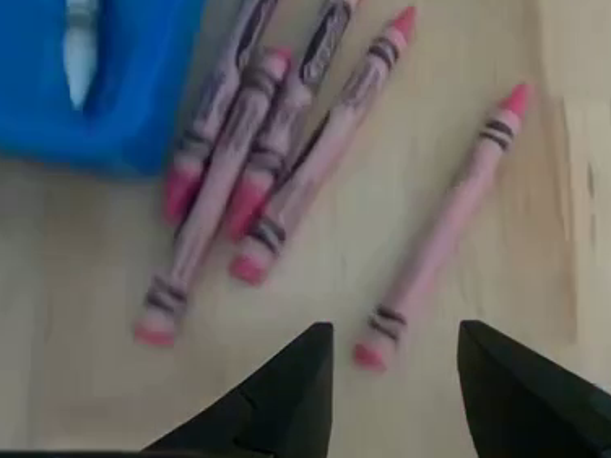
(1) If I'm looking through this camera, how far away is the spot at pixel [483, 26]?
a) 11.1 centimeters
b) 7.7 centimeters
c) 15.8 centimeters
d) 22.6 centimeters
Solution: c) 15.8 centimeters
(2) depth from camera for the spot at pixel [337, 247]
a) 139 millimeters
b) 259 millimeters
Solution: a) 139 millimeters
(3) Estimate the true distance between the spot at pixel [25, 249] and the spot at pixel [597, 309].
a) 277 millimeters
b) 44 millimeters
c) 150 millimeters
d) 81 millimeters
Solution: c) 150 millimeters
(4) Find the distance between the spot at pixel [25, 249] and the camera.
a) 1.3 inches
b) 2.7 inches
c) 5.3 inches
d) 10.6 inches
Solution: c) 5.3 inches
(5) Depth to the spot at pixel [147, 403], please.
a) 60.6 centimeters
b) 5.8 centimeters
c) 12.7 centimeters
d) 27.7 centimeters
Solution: c) 12.7 centimeters
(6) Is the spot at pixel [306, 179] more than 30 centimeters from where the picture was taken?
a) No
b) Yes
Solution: a) No
